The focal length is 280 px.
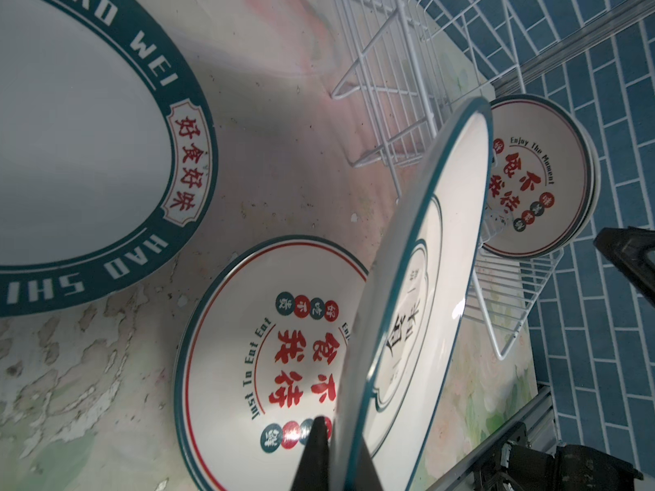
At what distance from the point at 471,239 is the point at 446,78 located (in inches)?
18.88

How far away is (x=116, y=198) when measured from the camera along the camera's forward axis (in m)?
0.160

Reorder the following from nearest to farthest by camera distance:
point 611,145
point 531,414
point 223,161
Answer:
point 223,161 → point 531,414 → point 611,145

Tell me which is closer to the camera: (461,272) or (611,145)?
(461,272)

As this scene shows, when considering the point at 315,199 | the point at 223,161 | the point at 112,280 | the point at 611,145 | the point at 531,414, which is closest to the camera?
the point at 112,280

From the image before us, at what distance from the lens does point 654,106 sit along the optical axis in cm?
55.1

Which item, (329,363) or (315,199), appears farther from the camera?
(315,199)

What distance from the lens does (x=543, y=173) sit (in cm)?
33.5

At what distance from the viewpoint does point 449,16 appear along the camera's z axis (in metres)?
0.591

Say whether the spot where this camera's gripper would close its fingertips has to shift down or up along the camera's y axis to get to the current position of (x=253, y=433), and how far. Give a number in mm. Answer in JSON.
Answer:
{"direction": "down", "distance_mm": 66}

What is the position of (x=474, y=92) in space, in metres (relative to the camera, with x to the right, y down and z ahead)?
(0.326, -0.313, 0.629)

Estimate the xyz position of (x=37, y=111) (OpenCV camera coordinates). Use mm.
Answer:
(-150, -65, 153)

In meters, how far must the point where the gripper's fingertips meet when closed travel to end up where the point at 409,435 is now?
0.109

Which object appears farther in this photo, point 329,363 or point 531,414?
point 531,414

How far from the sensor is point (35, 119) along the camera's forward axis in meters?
0.151

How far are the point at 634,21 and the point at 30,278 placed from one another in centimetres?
99.3

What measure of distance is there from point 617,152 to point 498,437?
23.57 inches

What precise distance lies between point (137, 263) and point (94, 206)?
0.039 meters

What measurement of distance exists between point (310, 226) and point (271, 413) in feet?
0.513

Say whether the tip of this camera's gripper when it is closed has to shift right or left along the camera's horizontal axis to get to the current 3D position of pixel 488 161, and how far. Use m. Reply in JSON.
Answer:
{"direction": "right", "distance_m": 0.095}

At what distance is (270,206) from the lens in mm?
252

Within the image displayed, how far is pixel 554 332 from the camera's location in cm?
64.2

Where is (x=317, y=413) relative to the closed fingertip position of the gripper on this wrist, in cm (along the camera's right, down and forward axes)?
(-0.9, 7.4, 13.2)

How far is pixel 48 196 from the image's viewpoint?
0.480ft

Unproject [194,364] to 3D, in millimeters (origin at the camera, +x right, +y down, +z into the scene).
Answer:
(-82, 69, 167)

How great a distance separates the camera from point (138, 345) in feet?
0.569

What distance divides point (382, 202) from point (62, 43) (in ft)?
0.962
